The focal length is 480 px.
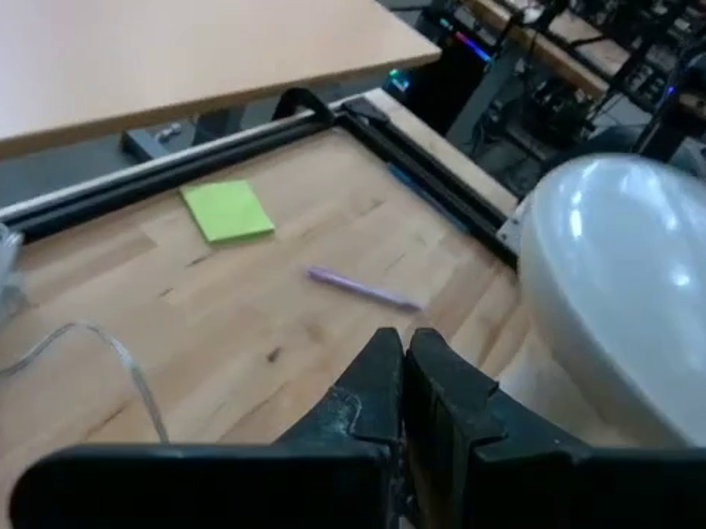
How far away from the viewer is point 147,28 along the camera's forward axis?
0.698m

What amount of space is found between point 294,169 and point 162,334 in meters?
0.287

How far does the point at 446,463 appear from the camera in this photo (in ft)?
0.225

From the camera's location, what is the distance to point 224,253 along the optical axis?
0.469 metres

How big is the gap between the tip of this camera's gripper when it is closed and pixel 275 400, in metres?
0.306

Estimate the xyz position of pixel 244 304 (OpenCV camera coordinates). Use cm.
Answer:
(-9.9, 3.7, 44.0)

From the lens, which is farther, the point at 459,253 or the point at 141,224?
the point at 459,253

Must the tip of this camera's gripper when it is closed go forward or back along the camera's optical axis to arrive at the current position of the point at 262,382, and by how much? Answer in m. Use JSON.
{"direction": "forward", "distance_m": 0.287}

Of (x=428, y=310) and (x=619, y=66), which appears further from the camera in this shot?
(x=619, y=66)

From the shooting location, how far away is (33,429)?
309 mm

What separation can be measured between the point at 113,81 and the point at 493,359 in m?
0.564

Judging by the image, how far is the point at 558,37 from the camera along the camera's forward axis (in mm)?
1790

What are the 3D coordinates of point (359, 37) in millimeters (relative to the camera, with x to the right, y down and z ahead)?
(14, -486, 1021)

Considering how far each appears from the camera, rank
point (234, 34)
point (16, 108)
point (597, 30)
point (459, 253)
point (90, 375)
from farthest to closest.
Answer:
point (597, 30) > point (234, 34) > point (459, 253) > point (16, 108) > point (90, 375)

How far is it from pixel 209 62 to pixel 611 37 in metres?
1.987

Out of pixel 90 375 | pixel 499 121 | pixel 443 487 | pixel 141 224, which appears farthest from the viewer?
pixel 499 121

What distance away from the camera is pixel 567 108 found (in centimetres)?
283.3

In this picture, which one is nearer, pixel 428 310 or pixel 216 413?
pixel 216 413

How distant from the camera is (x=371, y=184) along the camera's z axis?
0.648 metres

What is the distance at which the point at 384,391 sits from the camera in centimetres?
7.3

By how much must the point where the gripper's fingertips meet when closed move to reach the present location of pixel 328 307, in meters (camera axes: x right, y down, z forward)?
(-0.036, 0.023, 0.369)

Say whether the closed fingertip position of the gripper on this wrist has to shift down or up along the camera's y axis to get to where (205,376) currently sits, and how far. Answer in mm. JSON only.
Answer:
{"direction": "down", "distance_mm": 70}

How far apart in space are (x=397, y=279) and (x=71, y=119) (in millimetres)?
400

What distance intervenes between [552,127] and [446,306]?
278.1 centimetres

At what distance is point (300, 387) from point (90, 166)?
331mm

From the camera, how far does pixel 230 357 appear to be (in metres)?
0.400

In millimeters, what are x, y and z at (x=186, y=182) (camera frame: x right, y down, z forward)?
(-176, -86, 505)
